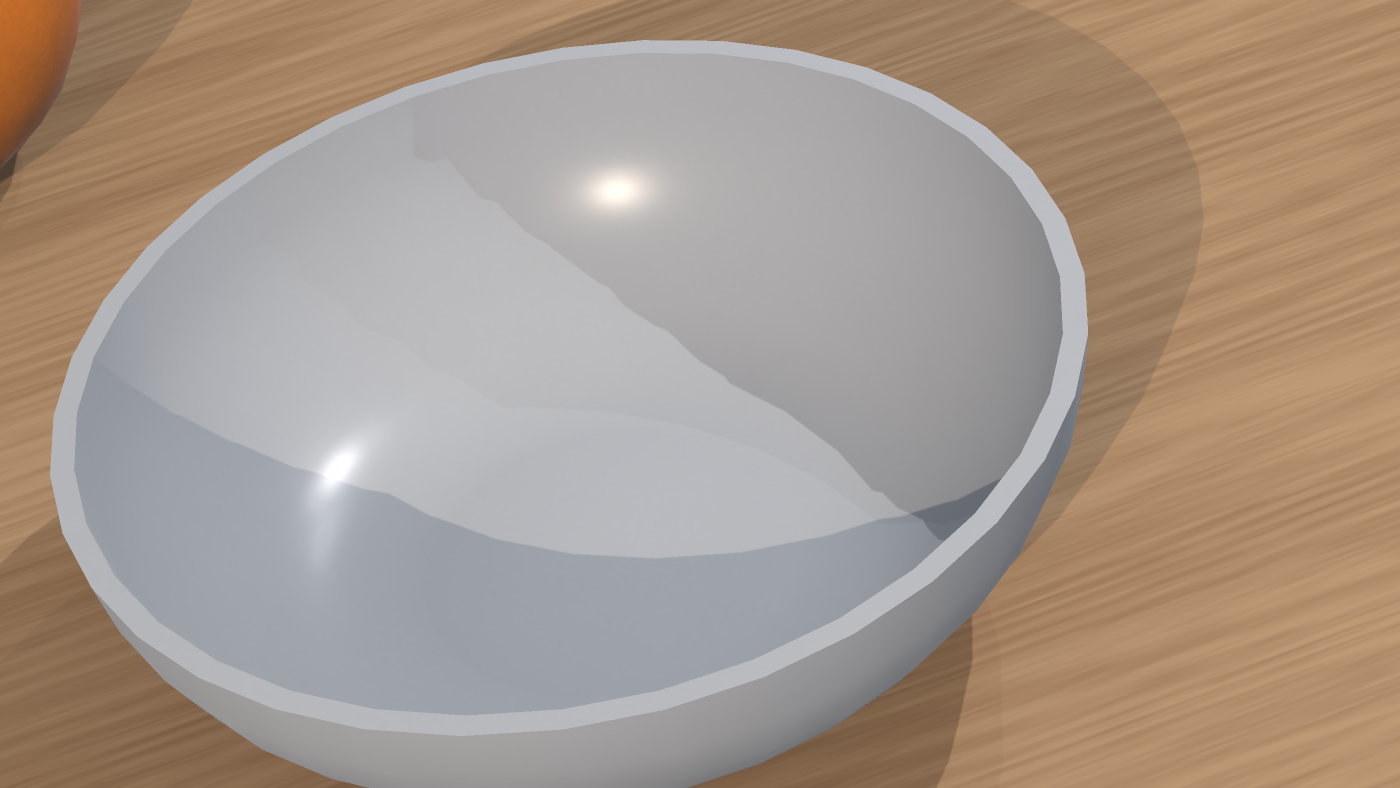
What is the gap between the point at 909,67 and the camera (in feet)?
1.600

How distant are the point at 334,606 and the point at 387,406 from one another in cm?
3.5

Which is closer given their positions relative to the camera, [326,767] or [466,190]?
[326,767]

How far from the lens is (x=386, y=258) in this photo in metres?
0.435

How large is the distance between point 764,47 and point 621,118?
2.3 centimetres

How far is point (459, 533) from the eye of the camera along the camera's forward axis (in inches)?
16.41

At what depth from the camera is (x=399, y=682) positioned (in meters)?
0.397

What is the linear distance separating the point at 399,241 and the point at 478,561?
51 mm

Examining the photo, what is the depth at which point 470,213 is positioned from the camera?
0.438 metres

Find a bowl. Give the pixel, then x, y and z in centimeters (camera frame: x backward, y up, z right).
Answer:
[577, 416], at (-43.1, -0.3, -1.7)

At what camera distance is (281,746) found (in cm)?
35.4

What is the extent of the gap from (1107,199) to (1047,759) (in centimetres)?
10.8

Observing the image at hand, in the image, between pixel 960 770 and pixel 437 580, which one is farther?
pixel 437 580

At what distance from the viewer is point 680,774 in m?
0.349

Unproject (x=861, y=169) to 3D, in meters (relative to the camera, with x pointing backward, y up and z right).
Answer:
(-0.424, 0.030, 0.022)

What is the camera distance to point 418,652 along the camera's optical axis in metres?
0.401

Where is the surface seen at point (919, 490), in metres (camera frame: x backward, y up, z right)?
(-0.404, -0.012, 0.028)

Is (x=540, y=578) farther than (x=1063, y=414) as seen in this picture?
Yes
